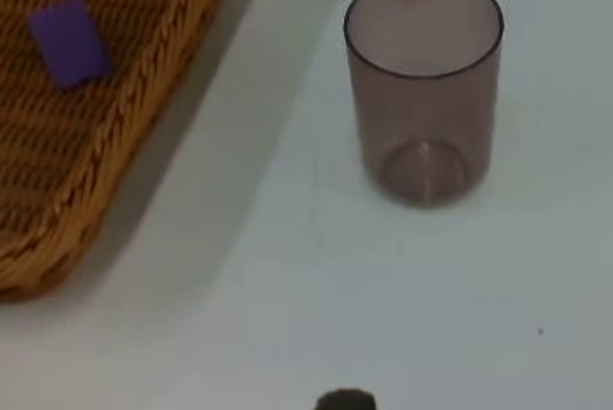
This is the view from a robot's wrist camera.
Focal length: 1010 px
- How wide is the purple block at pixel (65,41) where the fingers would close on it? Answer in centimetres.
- approx. 3.3 cm
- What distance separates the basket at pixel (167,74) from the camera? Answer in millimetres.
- approx. 484 mm
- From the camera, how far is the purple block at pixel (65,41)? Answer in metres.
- approx. 0.523 m
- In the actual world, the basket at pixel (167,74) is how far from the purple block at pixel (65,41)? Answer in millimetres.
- approx. 75 mm
